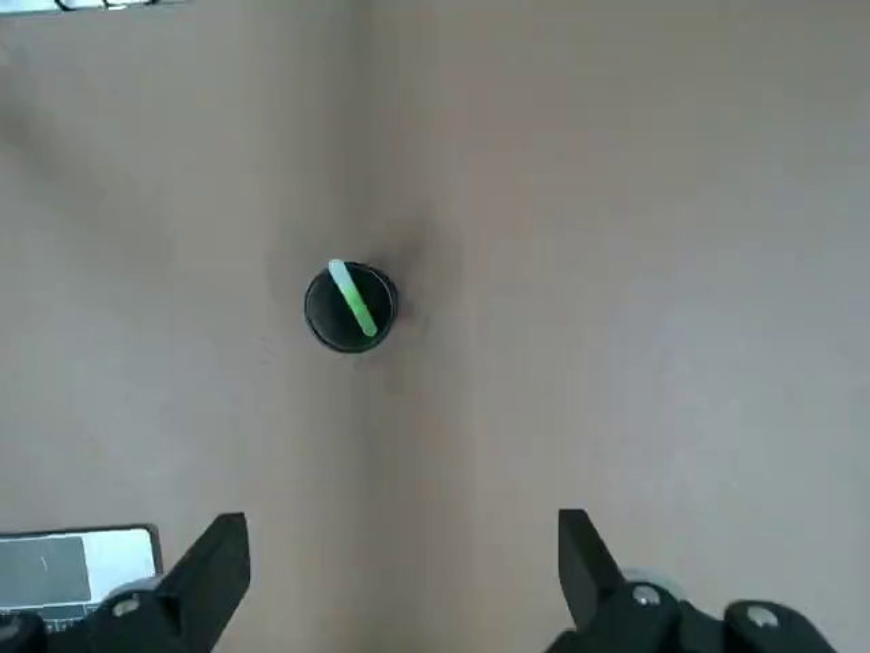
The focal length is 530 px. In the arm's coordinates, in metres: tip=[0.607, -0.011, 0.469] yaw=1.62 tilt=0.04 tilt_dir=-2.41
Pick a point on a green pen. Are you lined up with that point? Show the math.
Green pen: pixel (340, 272)
Where the gripper would land: (440, 341)
Offset right in the image ≈ -0.089 m
Offset up in the image ≈ 0.079 m
Image right, in the arm's axes = (cos(yaw), sin(yaw)) = (cos(1.62), sin(1.62)) = (-0.049, 0.999)
Image up, in the arm's axes = (-sin(yaw), cos(yaw)) = (-0.999, -0.049)
Move = offset right × image right + offset up × image up = -0.089 × (-0.049, 0.999) + 0.079 × (-0.999, -0.049) = (-0.075, -0.093) m
Goal = tip + move = (0.607, -0.011) + (-0.075, -0.093) = (0.532, -0.104) m
Length of the move = √((-0.075)² + (-0.093)²) = 0.119 m
Lined up (within 0.02 m)? 0.119 ≥ 0.02, so no
